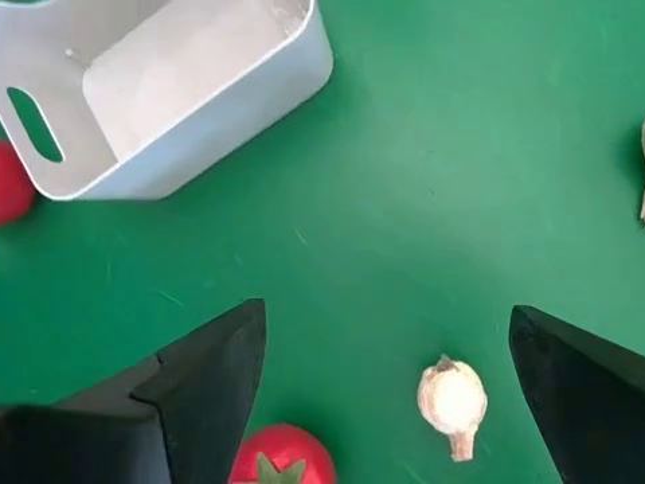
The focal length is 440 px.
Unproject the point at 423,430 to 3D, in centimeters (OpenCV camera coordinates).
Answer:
(6.7, 12.4, 28.0)

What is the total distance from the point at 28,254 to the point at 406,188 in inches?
11.97

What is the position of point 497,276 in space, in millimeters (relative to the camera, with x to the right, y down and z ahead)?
(112, 22, 270)

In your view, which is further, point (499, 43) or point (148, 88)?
point (148, 88)

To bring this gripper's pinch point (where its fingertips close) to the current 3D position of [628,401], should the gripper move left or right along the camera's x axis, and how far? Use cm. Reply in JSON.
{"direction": "right", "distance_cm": 3.0}

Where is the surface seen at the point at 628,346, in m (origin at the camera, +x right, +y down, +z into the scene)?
(0.185, 0.063, 0.250)

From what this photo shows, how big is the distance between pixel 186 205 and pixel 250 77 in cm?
12.8

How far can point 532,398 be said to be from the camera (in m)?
0.092

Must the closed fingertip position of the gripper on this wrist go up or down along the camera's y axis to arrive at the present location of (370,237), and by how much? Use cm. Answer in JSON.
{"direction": "up", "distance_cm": 2.2}

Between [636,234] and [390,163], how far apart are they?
15.7cm

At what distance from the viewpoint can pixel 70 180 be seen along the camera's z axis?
283 millimetres

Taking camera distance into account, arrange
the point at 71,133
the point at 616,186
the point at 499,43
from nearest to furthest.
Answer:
the point at 616,186 → the point at 499,43 → the point at 71,133

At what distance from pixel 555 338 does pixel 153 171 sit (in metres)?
0.253

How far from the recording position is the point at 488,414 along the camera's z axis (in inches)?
10.62

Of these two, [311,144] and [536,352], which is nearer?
[536,352]

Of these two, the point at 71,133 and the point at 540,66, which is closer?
the point at 540,66

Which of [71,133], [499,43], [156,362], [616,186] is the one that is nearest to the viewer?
[156,362]

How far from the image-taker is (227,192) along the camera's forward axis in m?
0.321

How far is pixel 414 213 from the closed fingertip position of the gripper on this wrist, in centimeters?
18.6

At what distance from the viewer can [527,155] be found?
26.8cm

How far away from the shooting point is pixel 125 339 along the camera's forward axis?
33.9 cm

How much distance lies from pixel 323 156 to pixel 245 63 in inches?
3.56

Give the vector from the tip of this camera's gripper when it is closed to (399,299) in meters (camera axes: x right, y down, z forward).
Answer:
(0.033, 0.018, 0.178)

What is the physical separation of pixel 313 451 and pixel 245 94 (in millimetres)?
211

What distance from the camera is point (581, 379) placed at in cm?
7.6

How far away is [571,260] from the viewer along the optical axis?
0.259m

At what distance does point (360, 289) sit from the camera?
0.293 metres
